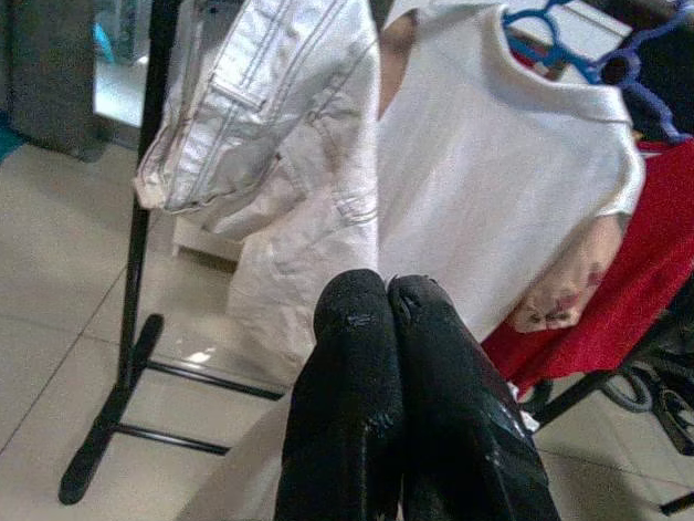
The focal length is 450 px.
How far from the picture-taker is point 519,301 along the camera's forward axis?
1.725 ft

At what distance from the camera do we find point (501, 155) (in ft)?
1.683

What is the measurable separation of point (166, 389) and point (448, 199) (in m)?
0.693

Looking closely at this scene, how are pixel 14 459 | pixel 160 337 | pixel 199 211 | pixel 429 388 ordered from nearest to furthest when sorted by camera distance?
pixel 429 388 < pixel 199 211 < pixel 14 459 < pixel 160 337

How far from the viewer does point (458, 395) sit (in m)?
0.061

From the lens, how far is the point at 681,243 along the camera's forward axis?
483 mm

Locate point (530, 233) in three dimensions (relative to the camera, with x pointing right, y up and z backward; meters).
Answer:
(0.206, 0.029, -0.504)

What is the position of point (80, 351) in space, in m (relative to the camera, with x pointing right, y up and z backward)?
(-0.539, -0.184, -0.924)

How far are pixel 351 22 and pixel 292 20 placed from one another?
0.054 m

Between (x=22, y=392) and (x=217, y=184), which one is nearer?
(x=217, y=184)

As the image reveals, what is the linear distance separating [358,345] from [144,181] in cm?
53.2

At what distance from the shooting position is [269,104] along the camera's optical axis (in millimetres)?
437

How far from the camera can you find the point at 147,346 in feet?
3.116

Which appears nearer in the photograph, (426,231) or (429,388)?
(429,388)

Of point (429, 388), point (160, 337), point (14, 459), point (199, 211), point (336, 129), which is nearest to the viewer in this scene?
point (429, 388)

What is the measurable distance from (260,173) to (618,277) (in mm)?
432

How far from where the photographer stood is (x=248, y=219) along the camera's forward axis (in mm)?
557

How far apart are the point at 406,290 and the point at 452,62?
0.518 m

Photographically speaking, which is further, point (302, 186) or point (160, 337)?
point (160, 337)

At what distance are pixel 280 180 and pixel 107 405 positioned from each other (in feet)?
1.980

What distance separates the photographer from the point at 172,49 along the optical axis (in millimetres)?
505

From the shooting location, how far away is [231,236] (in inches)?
23.06

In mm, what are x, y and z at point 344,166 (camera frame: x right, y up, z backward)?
(-2, 87, -422)
